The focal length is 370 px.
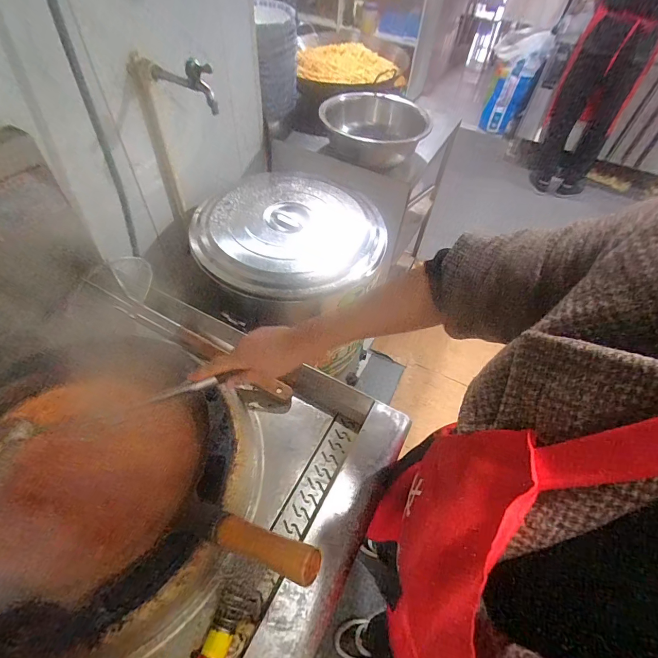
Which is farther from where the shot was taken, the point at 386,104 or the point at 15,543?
the point at 386,104

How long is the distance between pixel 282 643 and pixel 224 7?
1385mm

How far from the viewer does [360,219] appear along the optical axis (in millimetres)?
1116

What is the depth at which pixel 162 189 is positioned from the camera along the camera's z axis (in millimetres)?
1035

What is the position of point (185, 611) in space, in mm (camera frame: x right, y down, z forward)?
(-204, 402, 528)

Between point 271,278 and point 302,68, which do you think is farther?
point 302,68

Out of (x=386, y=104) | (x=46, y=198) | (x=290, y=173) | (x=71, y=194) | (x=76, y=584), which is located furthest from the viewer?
(x=386, y=104)

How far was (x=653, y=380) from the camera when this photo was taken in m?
0.17

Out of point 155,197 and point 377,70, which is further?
point 377,70

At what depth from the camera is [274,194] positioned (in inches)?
42.95

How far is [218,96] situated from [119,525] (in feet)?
3.62

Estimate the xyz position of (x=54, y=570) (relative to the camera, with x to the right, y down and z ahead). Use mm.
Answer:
(-346, 304, 468)

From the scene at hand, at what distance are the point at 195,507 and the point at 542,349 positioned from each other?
0.52m

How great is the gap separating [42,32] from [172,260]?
57.3 cm

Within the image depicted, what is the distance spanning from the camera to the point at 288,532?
0.61 meters

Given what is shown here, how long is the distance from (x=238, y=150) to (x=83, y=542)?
1.14 metres

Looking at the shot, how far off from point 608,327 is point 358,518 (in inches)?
19.02

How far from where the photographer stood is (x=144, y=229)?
3.383 ft

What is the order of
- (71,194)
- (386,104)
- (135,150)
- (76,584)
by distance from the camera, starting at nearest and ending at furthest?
(76,584) → (71,194) → (135,150) → (386,104)

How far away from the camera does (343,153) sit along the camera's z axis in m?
1.45

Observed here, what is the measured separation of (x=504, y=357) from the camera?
267 millimetres

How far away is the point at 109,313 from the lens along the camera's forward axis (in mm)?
729

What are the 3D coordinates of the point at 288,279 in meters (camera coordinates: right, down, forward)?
(-0.098, -0.118, 0.887)
